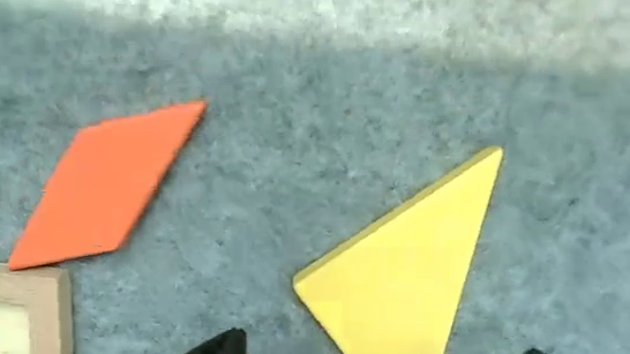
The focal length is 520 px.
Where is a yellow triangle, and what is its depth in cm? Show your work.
Position in the image: (384, 293)
Edges: (326, 255), (461, 295)
Apparent size = √((461 − 326)² + (295 − 255)²) = 141 px
Actual size ≈ 4.2 cm
Depth = focal length × actual size ÷ apparent size = 520 × 4.2 ÷ 141 = 15.5 cm
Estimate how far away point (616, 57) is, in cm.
14.0
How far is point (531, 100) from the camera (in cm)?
14.4
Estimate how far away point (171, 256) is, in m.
0.160
